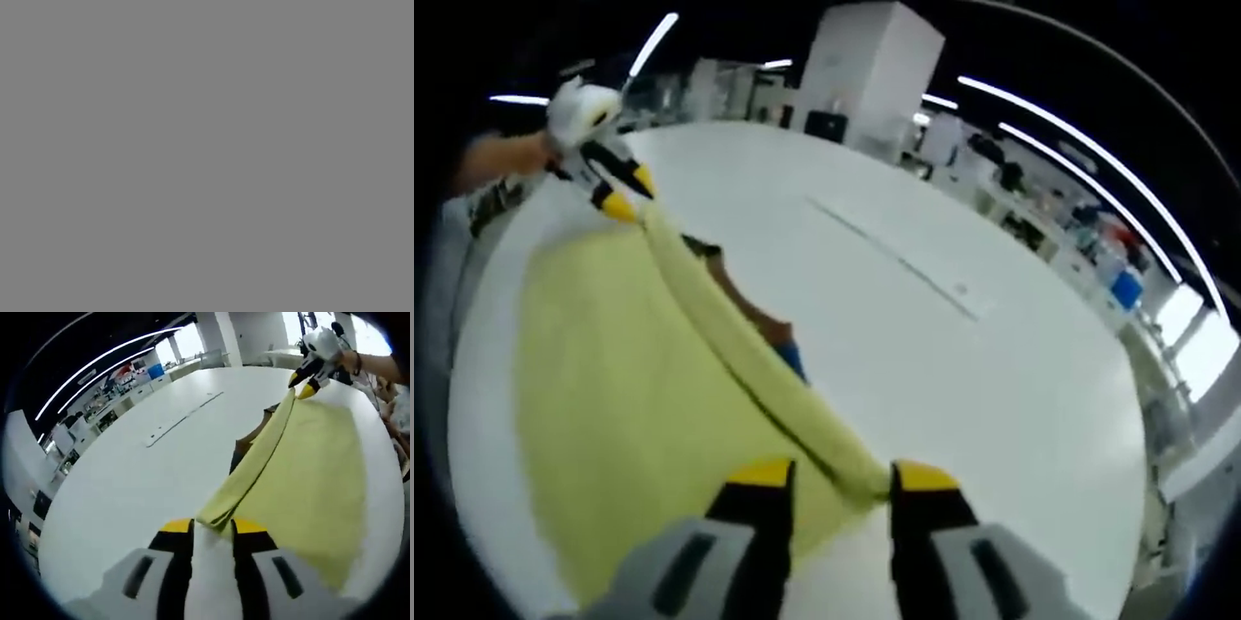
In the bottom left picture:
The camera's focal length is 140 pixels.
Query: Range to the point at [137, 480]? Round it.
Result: Approximately 9 inches
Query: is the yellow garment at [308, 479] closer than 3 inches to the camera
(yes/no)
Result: No
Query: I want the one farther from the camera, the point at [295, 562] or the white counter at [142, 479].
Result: The white counter at [142, 479]
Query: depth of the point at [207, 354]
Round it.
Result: Approximately 83 inches
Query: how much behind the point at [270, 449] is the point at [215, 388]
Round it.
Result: Approximately 11 inches
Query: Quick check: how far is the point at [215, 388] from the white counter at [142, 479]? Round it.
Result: Approximately 16 inches
